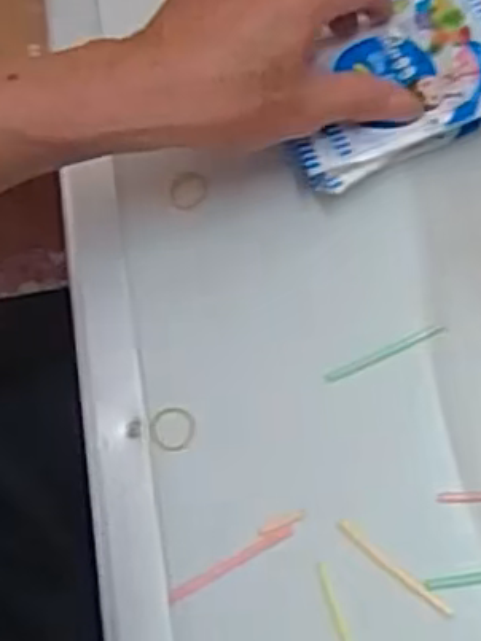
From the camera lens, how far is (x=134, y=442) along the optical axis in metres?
0.46

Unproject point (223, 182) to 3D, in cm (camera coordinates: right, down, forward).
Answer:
(-0.9, -7.2, 48.8)

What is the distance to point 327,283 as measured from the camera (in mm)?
469

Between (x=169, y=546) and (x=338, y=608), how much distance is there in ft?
0.26

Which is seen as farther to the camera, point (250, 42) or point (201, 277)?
point (201, 277)

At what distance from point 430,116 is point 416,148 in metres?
0.03

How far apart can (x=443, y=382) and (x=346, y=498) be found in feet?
0.23

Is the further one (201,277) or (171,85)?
(201,277)

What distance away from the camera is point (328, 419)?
0.45m

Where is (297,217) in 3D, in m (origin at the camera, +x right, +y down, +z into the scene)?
(0.029, -0.053, 0.478)

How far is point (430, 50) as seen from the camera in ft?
1.51

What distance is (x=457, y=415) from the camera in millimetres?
444

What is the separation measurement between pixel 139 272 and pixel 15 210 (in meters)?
0.52

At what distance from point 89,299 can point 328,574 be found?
0.570 feet

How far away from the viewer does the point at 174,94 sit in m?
0.39

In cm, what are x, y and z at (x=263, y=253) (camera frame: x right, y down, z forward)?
(1.2, -3.4, 47.8)

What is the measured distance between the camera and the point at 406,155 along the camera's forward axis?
1.555 ft

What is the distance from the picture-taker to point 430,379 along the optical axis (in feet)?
1.48

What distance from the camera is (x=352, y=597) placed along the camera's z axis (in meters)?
0.43

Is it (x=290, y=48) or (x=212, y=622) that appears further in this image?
(x=212, y=622)

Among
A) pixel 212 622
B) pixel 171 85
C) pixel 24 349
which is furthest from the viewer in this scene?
pixel 24 349

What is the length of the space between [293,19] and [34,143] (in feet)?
0.40

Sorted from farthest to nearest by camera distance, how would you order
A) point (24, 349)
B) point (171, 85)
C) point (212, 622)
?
point (24, 349), point (212, 622), point (171, 85)
